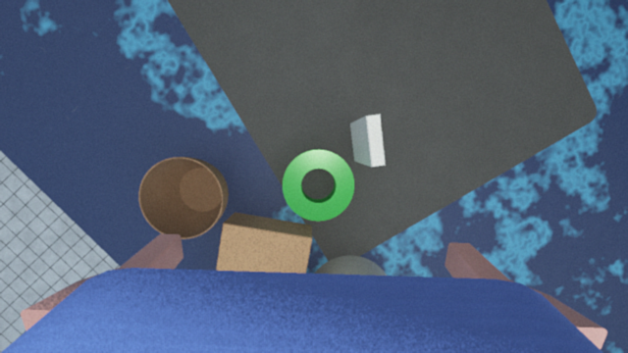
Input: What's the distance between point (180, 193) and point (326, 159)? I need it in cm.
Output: 14.4 cm.
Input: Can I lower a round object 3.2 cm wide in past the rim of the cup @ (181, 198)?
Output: Yes.
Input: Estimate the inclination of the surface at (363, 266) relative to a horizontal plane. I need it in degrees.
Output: 89 degrees.
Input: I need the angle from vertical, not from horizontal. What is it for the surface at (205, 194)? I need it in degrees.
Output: 90 degrees.
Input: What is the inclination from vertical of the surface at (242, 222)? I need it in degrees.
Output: 1 degree.
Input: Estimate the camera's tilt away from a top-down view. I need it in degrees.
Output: 6 degrees.
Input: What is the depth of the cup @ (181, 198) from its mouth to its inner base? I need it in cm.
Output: 4.7 cm.
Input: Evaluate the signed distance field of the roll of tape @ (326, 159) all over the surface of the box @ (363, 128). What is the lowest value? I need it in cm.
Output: 0.9 cm.
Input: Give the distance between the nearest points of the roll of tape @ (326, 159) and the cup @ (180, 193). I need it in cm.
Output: 4.8 cm.
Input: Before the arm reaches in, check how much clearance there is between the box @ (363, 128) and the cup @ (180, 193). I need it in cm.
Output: 11.6 cm.
